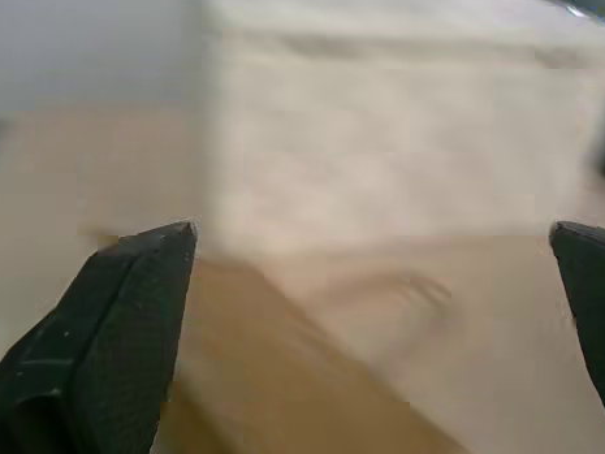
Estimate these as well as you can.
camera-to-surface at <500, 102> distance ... 375 millimetres.
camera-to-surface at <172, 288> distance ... 89 millimetres.
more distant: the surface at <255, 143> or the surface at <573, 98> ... The surface at <573, 98>.
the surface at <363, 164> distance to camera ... 368 millimetres.
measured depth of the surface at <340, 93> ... 327 millimetres.
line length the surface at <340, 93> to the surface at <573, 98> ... 206 millimetres.
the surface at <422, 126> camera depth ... 365 millimetres.
